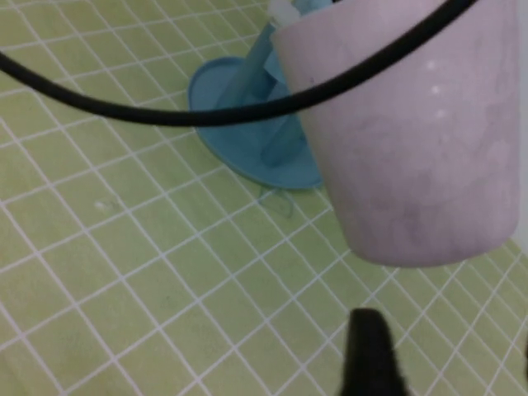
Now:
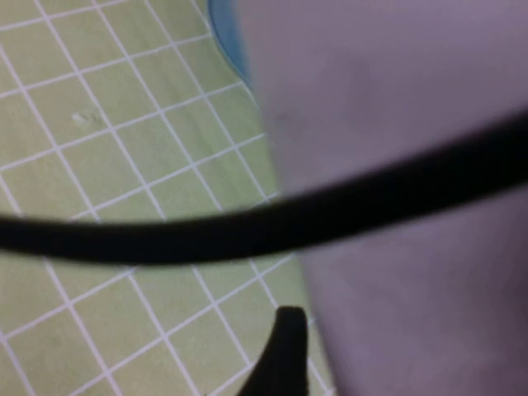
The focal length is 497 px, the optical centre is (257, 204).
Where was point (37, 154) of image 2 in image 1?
[70, 237]
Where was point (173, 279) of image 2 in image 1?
[197, 331]
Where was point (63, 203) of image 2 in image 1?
[97, 275]
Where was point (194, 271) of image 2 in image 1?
[213, 322]
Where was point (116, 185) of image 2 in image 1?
[138, 256]
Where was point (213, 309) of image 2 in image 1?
[234, 354]
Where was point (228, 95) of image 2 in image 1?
[215, 176]
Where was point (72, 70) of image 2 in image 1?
[88, 167]
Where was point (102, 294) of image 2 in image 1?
[141, 349]
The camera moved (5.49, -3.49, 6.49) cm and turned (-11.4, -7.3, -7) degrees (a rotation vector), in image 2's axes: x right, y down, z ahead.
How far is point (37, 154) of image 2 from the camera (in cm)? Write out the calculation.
Match in image 1: (70, 237)
Lens distortion: small
Without the rotation = (70, 237) rotated by (11.4, 7.3, 7) degrees = (141, 120)
Parallax in x = 141 - 37 = 104 px
Pixels from centre = 141 - 257 = -116 px
Depth = (focal length · move right - pixels from centre · move ahead) / parallax = (497 · 5.49 - (-116) · 6.49) / 104 = (2728.53 - (-752.84)) / 104 = 3481.37 / 104 = 33.5 cm
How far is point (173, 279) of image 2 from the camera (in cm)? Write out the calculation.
Match in image 1: (197, 331)
Lens distortion: small
Without the rotation = (197, 331) rotated by (11.4, 7.3, 7) degrees = (253, 225)
Parallax in x = 253 - 173 = 80 px
Pixels from centre = 253 - 257 = -4 px
Depth = (focal length · move right - pixels from centre · move ahead) / parallax = (497 · 5.49 - (-4) · 6.49) / 80 = (2728.53 - (-25.96)) / 80 = 2754.49 / 80 = 34.4 cm
